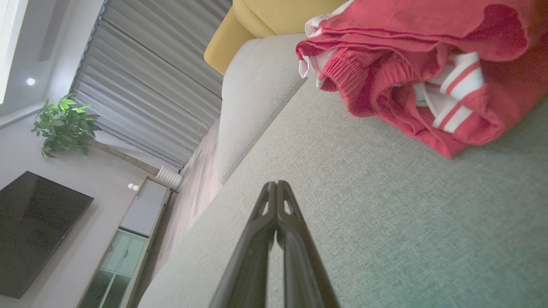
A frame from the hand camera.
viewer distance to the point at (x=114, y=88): 10.7 ft
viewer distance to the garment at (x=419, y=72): 0.4 ft
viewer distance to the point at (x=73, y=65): 9.6 ft
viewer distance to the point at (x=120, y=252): 6.6 ft
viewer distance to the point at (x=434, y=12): 0.4 ft
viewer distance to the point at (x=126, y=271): 6.3 ft
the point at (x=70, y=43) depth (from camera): 9.2 ft
